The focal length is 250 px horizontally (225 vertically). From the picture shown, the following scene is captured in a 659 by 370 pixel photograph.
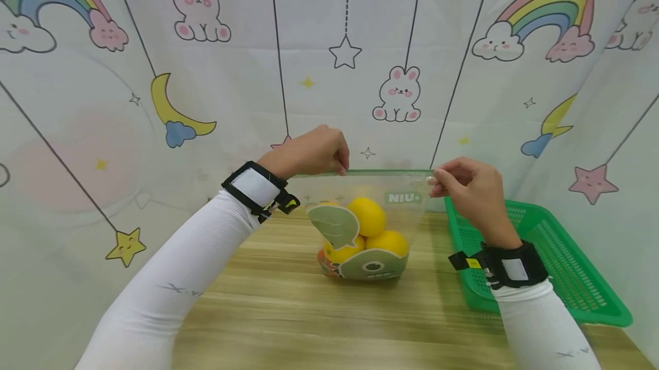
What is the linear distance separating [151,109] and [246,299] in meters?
0.507

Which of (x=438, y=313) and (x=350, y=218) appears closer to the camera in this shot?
(x=350, y=218)

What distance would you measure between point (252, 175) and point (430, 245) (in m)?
0.555

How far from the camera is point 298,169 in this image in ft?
1.097

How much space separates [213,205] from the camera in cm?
28.9

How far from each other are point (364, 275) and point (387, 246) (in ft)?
0.347

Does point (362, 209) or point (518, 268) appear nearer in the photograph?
point (518, 268)

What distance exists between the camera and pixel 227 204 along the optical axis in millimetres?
286

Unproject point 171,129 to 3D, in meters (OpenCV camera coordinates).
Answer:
(-0.406, -0.155, 0.632)

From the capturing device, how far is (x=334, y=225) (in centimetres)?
46.4

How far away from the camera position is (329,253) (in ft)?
1.657

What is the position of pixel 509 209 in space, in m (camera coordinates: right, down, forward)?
(0.495, 0.078, 0.709)

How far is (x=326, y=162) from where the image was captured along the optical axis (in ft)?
1.180

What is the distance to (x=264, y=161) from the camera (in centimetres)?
32.7

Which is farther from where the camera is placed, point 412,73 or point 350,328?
point 412,73

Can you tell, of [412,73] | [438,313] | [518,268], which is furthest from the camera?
[412,73]

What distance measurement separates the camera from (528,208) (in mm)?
689

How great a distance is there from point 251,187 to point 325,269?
355 millimetres

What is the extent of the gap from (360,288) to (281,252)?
21.7 centimetres

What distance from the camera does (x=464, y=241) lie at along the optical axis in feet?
1.840

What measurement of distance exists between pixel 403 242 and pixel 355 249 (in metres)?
0.097

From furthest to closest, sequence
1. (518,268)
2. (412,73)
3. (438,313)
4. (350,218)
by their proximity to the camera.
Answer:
(412,73), (438,313), (350,218), (518,268)

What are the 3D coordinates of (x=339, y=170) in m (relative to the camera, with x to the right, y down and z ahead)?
(0.010, -0.025, 0.414)
